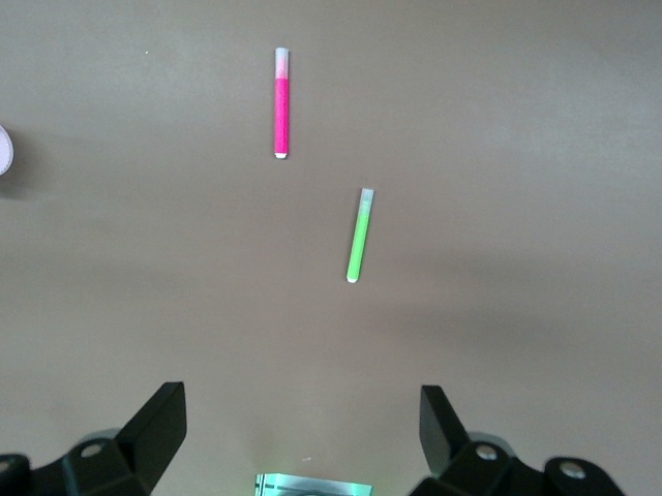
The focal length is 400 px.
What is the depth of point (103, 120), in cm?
52.3
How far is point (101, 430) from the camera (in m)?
0.642
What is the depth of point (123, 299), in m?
0.585
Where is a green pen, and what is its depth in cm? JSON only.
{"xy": [366, 193], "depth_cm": 54.0}
